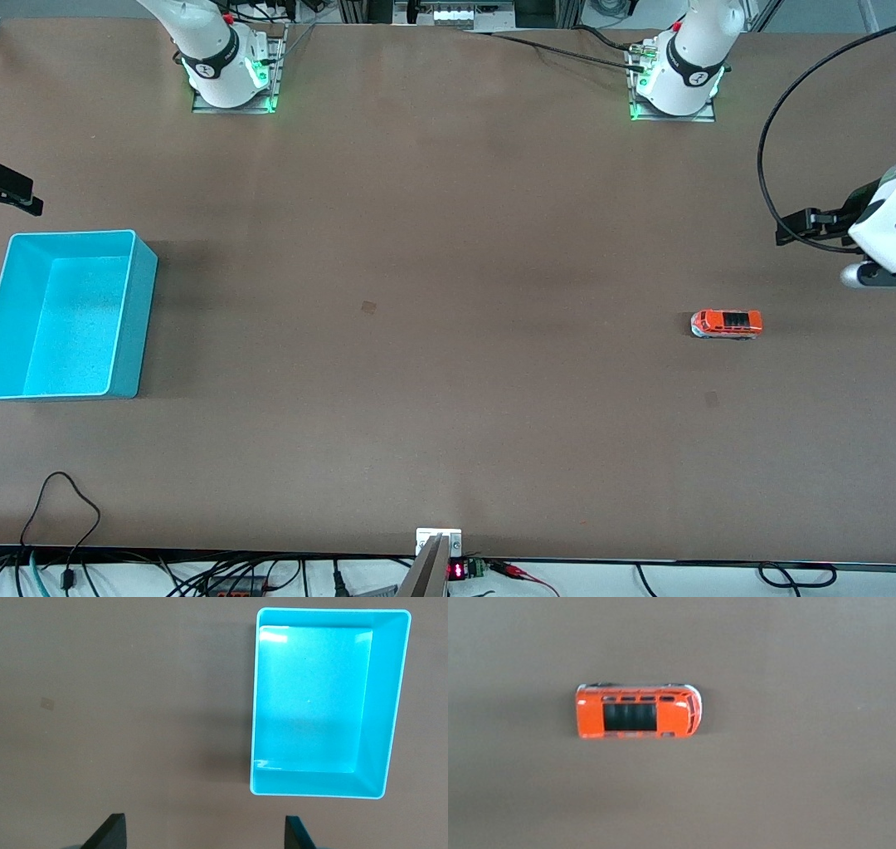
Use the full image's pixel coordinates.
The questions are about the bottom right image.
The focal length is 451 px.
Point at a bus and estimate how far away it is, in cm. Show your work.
Position in the image: (638, 712)
Endpoints: (577, 710), (701, 710)
Apparent size = 701 - 577 = 124 px
Actual size: about 11.9 cm
Depth = focal length * actual size / apparent size = 451 * 11.9 / 124 = 43.3 cm
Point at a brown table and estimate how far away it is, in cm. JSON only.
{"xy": [889, 838], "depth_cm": 52.1}
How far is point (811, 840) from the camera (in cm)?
52.2
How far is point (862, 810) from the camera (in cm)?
51.0
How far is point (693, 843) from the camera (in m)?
0.523
